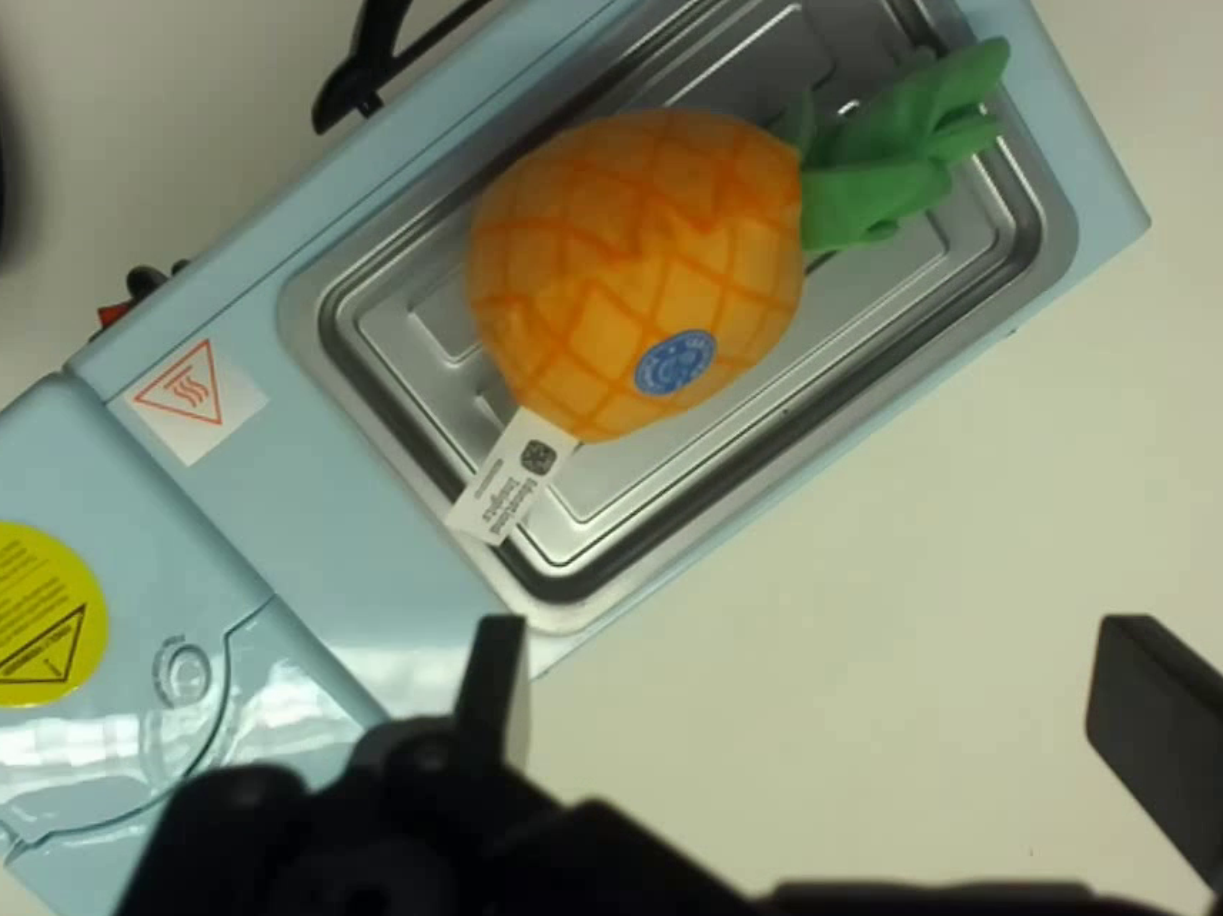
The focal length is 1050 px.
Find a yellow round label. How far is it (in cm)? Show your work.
Pixel: (4, 615)
Edges: (3, 522), (3, 706)
Apparent size = 706 - 522 = 184 px
Real size ≈ 6.3 cm
Distance = focal length · real size / apparent size = 1050 · 6.3 / 184 = 36.0 cm
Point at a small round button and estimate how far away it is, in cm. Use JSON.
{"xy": [181, 675], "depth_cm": 34.8}
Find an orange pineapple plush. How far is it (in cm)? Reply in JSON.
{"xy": [640, 278], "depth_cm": 25.8}
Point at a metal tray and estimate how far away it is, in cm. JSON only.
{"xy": [568, 615], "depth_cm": 35.9}
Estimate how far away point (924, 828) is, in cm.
63.8
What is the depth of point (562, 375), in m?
0.273
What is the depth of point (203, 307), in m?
0.325
